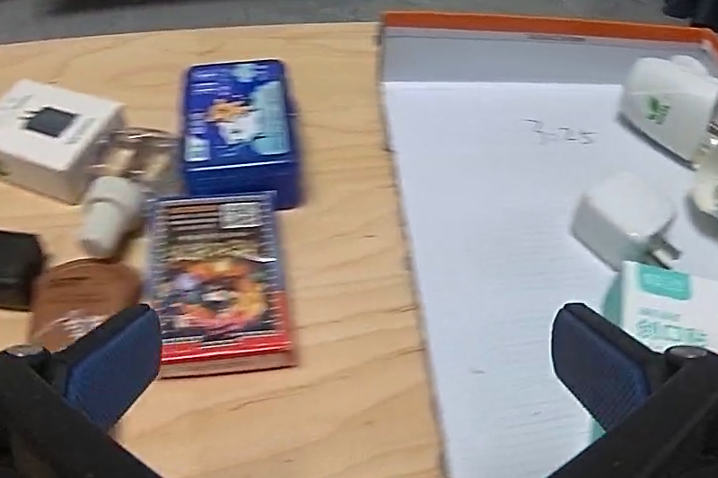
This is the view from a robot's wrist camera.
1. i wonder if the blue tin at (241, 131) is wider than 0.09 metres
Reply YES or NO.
NO
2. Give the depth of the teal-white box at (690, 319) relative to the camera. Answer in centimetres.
24.8 centimetres
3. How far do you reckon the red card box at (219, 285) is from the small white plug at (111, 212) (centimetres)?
6.5 centimetres
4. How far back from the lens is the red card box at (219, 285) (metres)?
0.270 metres
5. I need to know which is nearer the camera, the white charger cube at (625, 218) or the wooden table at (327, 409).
The wooden table
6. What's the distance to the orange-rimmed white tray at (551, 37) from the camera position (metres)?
0.395 metres
